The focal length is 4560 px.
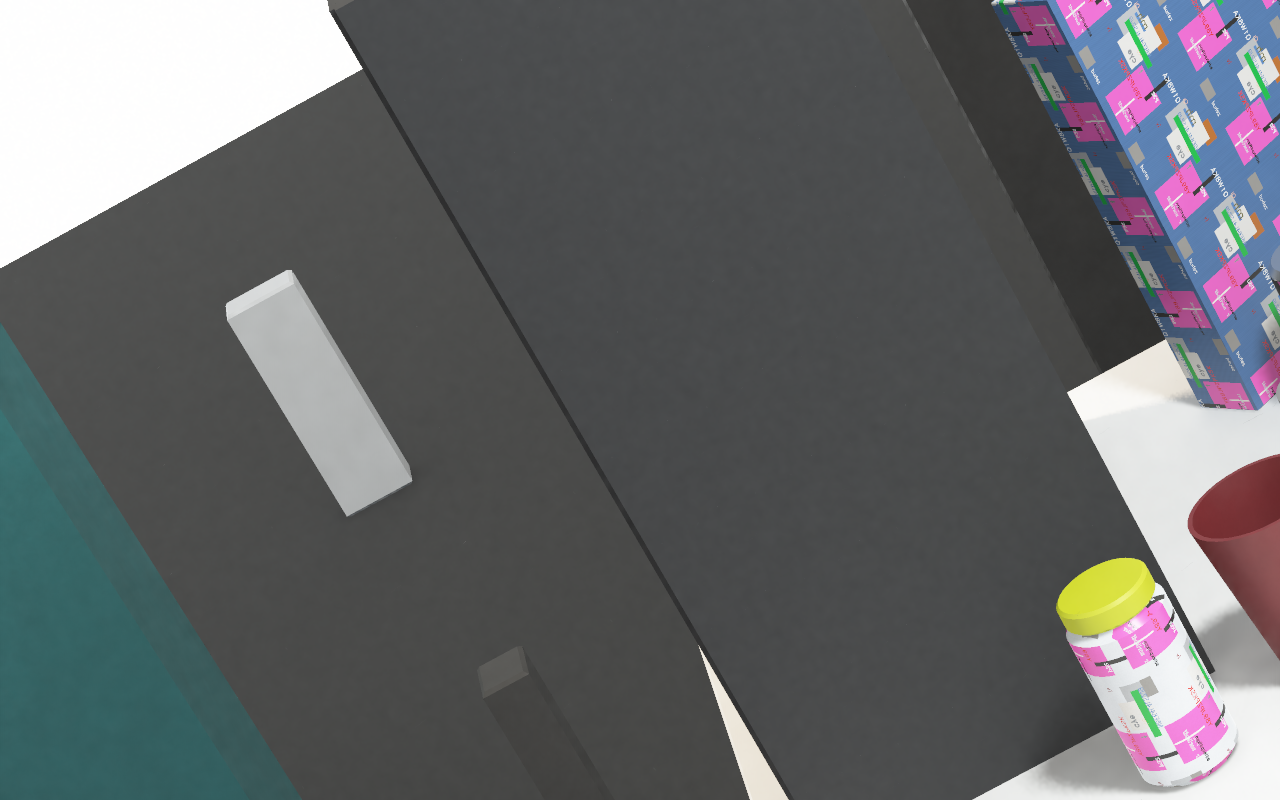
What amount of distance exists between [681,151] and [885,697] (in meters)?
0.358

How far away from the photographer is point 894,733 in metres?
2.666

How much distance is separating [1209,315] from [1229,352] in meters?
0.030

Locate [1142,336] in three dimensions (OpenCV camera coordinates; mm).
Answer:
(485, -61, 4399)

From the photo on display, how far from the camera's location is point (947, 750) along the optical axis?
8.770 ft

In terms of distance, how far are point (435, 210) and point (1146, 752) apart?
3.981 meters

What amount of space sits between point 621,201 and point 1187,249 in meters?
0.513

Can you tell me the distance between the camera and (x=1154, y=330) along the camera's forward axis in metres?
4.399

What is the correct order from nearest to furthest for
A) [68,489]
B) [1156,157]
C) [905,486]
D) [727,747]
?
[905,486], [1156,157], [68,489], [727,747]

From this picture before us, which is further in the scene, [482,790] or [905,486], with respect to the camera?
[482,790]

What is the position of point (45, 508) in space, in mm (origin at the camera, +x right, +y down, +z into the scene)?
(-527, 96, 4044)

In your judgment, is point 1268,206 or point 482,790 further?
point 482,790

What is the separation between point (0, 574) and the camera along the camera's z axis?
406.0 cm

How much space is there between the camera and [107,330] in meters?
6.752

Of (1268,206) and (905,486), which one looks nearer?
(905,486)

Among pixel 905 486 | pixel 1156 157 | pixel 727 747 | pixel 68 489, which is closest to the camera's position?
pixel 905 486

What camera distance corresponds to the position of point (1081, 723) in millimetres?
2677

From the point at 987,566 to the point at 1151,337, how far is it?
179.7 cm

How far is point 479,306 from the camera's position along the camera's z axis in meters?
6.052

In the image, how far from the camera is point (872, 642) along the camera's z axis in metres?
2.644

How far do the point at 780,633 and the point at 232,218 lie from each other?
436.2 centimetres

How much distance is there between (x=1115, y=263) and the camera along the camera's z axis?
4.370 metres

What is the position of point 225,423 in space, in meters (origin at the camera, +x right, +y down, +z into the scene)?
(-0.559, 0.032, 6.149)
